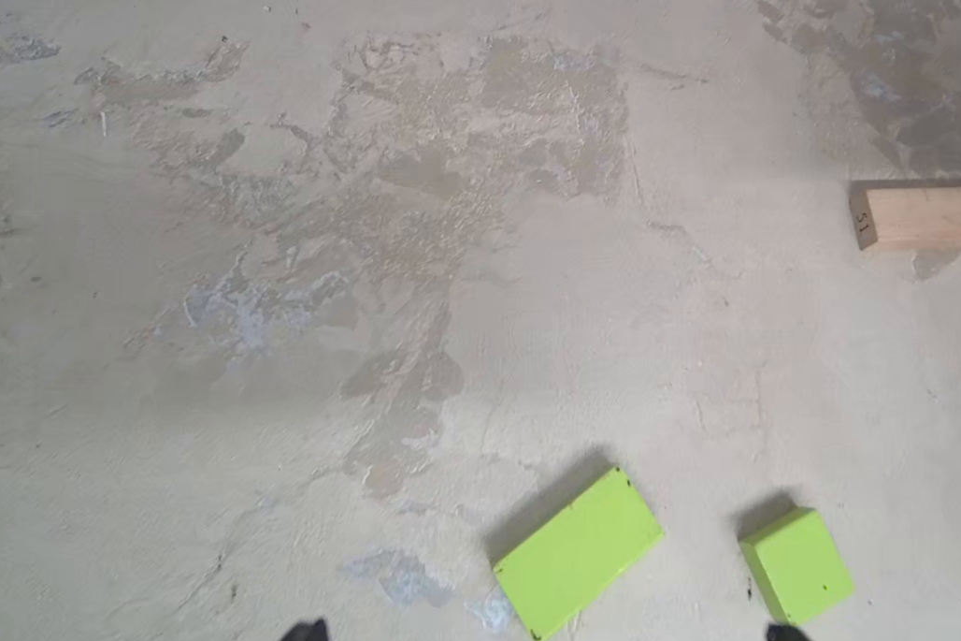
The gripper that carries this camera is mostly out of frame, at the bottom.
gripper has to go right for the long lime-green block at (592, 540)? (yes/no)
Yes
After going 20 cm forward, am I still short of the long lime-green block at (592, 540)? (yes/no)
No
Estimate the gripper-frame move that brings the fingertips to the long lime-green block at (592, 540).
1.9 cm to the right, 11.1 cm down, 10.3 cm forward
